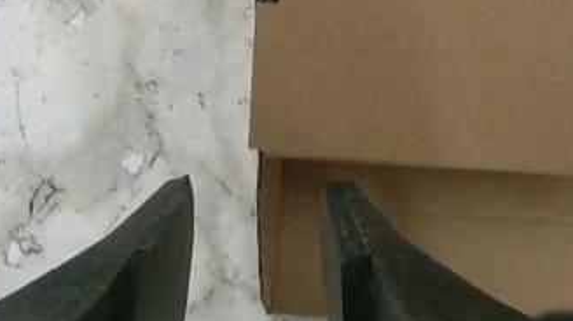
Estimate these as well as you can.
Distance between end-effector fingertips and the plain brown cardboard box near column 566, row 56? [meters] 0.069m.
